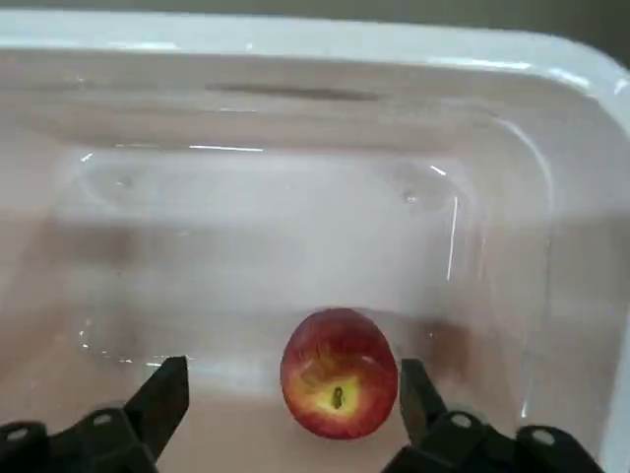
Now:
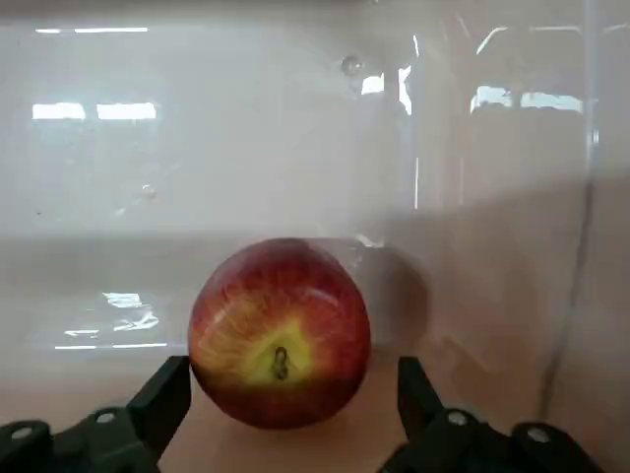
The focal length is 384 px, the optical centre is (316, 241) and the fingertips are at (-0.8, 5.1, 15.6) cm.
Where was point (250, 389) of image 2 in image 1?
[318, 413]
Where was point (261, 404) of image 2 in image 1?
[323, 422]
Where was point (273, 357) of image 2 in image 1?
[333, 392]
